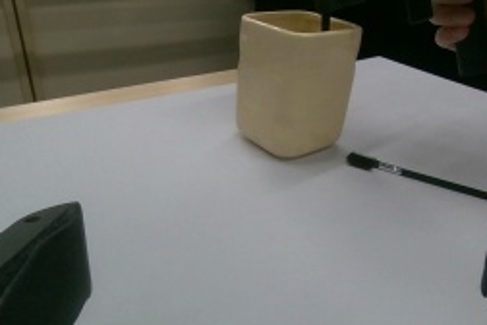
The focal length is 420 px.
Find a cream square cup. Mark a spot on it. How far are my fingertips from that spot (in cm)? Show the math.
Where the fingertips would meet: at (279, 218), depth ≈ 11.4 cm
Cream square cup: at (296, 62), depth ≈ 32.1 cm
Forward = object depth − fingertip depth = 32.1 − 11.4 = 20.7 cm
Right of the fingertips ≈ 3.0 cm
Down from the fingertips ≈ -10.5 cm
Total distance = √(forward² + right² + down²) = √(20.7² + 3.0² + (-10.5)²) = 23.4 cm
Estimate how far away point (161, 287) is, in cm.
23.9
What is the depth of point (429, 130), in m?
0.448
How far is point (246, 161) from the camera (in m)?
0.367
